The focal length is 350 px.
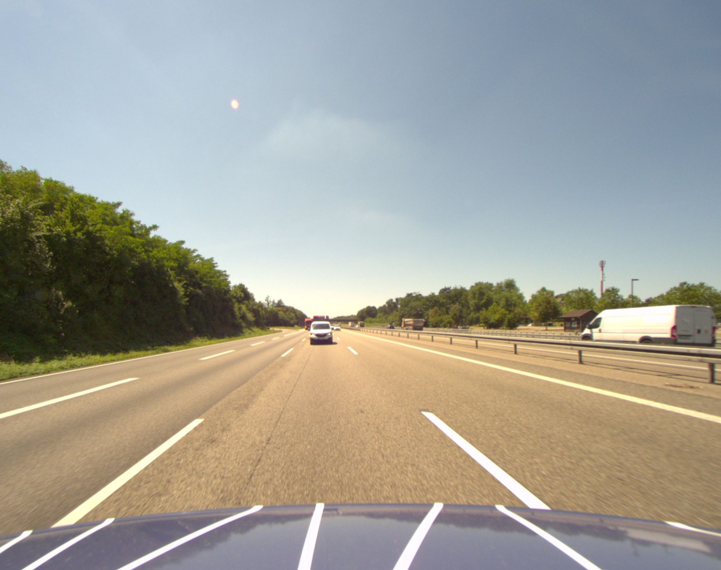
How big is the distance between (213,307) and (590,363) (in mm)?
42379

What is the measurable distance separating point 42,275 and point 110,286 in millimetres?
7640

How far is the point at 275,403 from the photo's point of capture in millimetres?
7052

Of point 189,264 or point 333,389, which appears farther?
point 189,264

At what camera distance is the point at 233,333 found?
1954 inches

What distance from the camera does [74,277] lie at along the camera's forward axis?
63.0 ft

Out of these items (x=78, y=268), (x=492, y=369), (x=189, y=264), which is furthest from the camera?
(x=189, y=264)

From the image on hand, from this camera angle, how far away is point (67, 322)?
1672cm

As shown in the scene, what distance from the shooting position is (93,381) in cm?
986

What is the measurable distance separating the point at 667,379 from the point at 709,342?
32.4 ft

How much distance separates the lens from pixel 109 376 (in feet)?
35.7

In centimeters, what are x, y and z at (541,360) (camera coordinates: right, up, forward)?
(697, -307, 1448)

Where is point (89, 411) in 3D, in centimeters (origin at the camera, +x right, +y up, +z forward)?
(-555, -255, 625)

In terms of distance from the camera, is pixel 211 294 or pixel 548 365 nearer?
pixel 548 365

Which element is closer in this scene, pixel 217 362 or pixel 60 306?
pixel 217 362

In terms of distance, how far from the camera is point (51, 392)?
8163 mm

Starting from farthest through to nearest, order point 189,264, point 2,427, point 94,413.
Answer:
point 189,264 → point 94,413 → point 2,427

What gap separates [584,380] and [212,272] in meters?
42.6

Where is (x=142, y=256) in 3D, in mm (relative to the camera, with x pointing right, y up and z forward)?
(-16059, 2050, 24232)

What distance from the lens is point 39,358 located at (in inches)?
550

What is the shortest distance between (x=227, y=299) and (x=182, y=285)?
1580cm

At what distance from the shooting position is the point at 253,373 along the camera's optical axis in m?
11.7

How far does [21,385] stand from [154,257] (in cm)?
2141
